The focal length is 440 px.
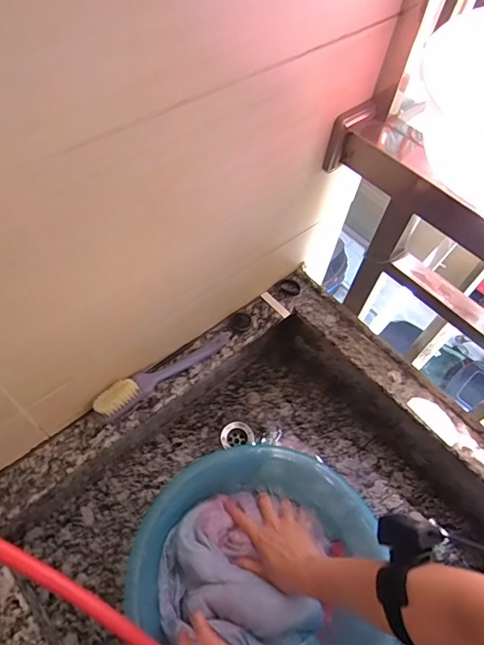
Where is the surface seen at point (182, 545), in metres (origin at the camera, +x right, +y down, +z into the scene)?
(-0.085, 0.319, 0.627)

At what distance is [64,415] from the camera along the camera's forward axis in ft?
1.981

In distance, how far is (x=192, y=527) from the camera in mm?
647

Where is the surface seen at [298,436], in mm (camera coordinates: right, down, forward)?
(106, 212, 819)

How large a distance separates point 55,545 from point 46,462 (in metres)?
0.188

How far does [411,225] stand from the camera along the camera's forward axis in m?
0.579

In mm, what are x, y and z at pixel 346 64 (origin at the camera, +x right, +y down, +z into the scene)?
(114, -283, 480)

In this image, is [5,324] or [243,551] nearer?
[5,324]

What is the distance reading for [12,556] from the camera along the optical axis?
17.92 inches

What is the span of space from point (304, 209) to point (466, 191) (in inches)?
9.83

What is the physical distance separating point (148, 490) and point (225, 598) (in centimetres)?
21.9

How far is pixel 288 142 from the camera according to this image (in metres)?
0.538

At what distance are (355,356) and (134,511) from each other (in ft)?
1.456

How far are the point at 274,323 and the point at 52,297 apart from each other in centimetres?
38.6

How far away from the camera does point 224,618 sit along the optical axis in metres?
0.579

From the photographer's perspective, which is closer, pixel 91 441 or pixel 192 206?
pixel 192 206

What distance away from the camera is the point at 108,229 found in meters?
0.447

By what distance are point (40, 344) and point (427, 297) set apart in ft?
1.680

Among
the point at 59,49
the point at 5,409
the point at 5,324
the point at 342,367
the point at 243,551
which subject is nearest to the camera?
the point at 59,49

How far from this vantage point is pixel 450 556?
71.7 cm

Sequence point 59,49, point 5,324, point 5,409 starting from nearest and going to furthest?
point 59,49 < point 5,324 < point 5,409

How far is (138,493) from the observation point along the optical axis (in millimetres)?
735
